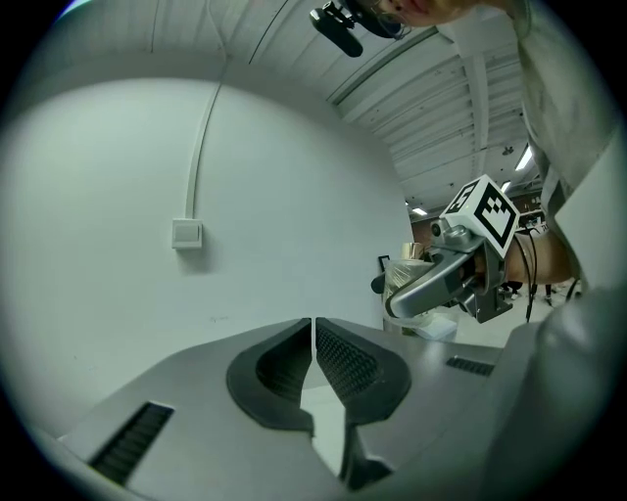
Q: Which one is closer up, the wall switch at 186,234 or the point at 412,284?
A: The point at 412,284.
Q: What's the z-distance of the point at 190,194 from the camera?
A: 0.372 m.
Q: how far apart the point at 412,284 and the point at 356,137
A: 1.416 m.
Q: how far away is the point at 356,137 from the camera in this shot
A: 1.073 m.
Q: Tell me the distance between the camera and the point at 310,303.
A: 0.595 m.
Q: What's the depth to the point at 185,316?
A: 0.332 m.
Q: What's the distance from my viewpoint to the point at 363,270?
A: 0.839 m.
